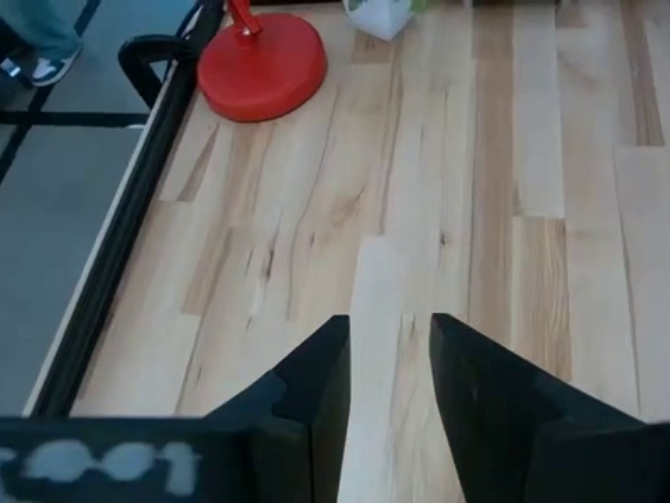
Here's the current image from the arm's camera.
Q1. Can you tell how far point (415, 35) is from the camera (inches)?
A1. Close to 20.3 in.

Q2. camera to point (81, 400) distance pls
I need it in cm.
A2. Approximately 39.5 cm.

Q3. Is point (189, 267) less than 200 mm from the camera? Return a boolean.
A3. False

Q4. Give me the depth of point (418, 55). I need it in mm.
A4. Roughly 502 mm.

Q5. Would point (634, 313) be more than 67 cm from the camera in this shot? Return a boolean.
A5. False

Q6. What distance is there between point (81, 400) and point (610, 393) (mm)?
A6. Straight line: 427 mm.

